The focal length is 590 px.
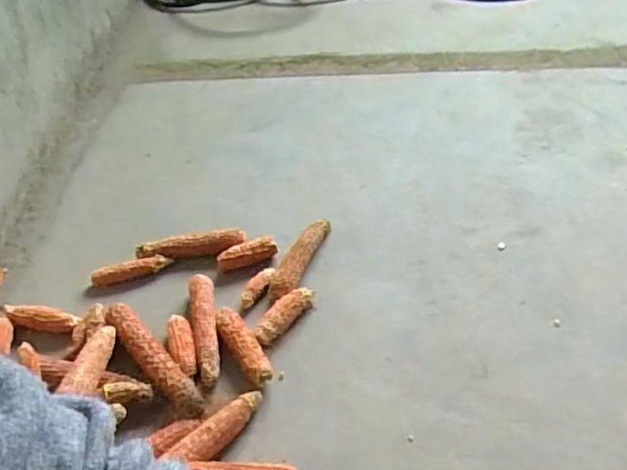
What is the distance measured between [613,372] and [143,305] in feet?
2.289

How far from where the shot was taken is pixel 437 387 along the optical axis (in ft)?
2.644

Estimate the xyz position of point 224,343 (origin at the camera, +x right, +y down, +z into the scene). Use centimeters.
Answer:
(-12.3, 15.0, 83.0)

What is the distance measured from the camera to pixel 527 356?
833 millimetres

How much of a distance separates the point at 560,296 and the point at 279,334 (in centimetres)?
42.7

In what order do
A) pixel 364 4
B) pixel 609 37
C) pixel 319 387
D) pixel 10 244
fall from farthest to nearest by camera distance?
pixel 364 4, pixel 609 37, pixel 10 244, pixel 319 387

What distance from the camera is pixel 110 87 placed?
138.6 centimetres

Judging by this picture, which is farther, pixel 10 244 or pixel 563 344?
pixel 10 244

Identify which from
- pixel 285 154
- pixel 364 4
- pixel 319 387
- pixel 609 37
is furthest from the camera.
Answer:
pixel 364 4

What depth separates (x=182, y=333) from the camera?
84.8cm

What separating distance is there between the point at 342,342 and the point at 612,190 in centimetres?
59.4

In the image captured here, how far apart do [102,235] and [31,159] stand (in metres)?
0.221

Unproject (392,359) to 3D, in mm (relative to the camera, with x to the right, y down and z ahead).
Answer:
(111, 174, 836)

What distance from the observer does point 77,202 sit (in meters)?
1.134

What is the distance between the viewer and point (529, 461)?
2.382 feet

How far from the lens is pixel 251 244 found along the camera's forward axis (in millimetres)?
970

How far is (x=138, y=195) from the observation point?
3.830 ft

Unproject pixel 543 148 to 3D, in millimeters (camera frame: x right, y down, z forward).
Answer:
(457, -172, 1167)

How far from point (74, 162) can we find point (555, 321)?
0.935 m

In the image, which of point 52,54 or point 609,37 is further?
point 609,37

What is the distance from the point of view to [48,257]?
40.92 inches

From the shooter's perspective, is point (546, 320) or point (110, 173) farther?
point (110, 173)

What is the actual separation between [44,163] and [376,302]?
71.6cm
